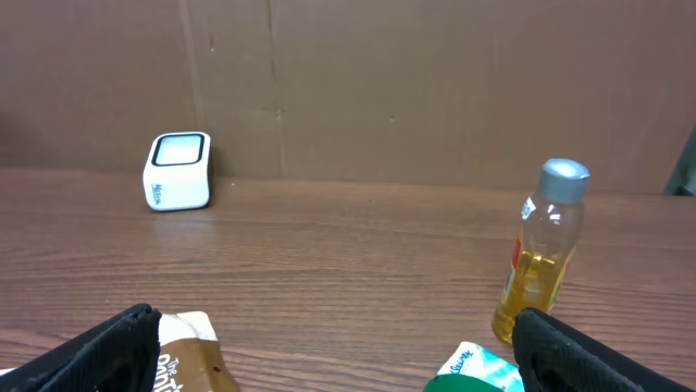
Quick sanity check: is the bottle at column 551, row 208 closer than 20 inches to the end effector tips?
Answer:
Yes
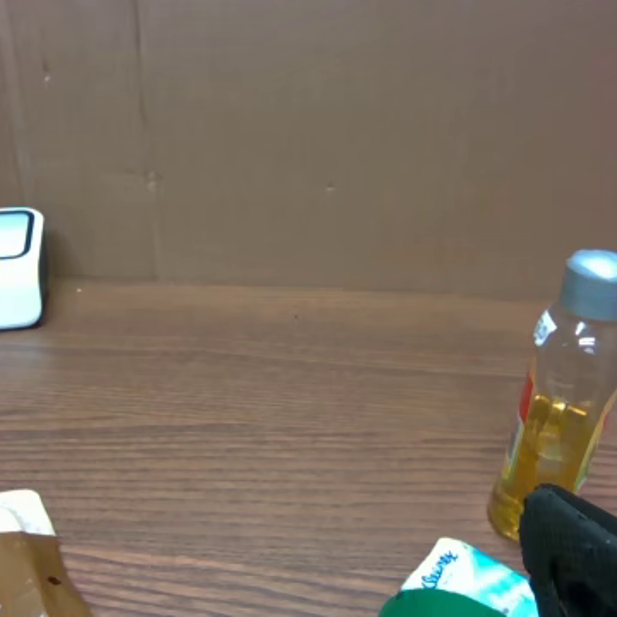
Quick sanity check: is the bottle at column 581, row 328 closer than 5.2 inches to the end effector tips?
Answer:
No
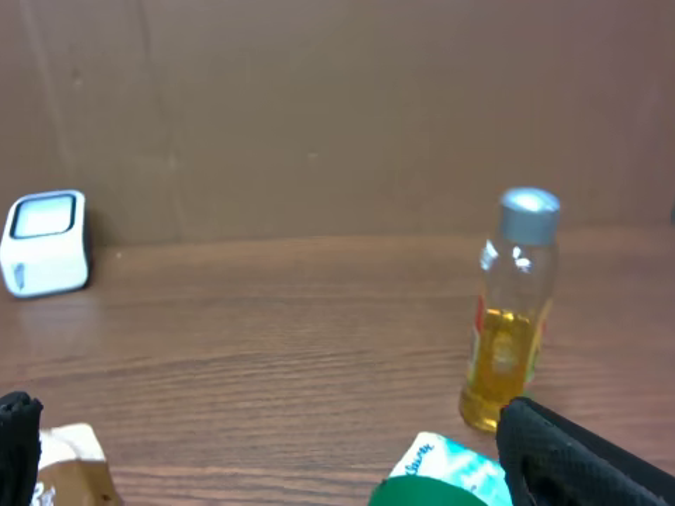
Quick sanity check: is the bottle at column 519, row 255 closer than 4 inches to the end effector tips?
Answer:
No
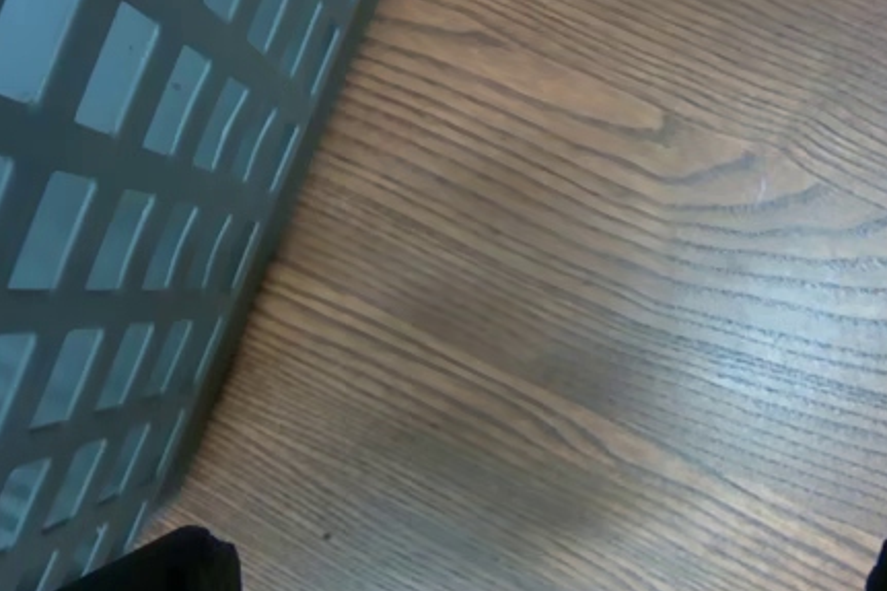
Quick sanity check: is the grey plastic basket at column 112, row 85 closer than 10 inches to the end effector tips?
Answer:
Yes
